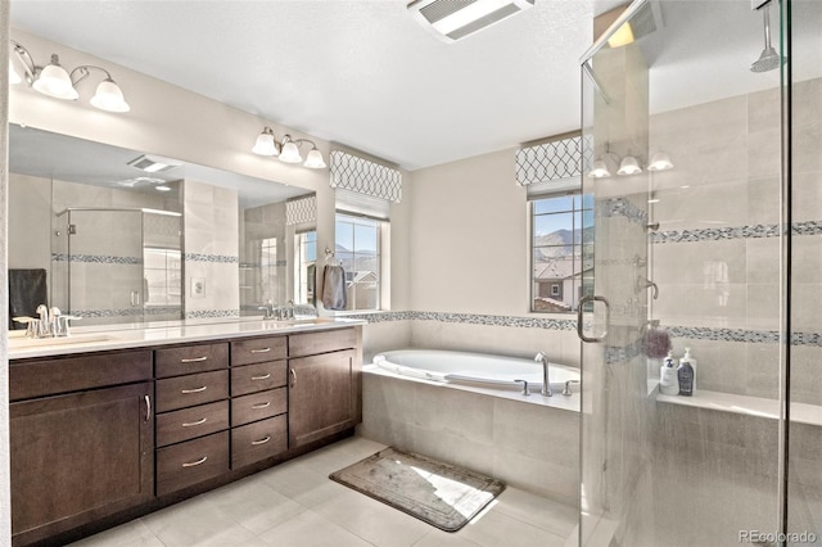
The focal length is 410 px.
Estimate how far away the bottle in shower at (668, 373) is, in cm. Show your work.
Edges: (669, 351), (671, 395)
True size ≈ 16.4 cm
Size in the image = √((671 - 669)² + (395 - 351)²) = 44 px
Depth = focal length · true size / size in the image = 410 · 16.4 / 44 = 152.8 cm
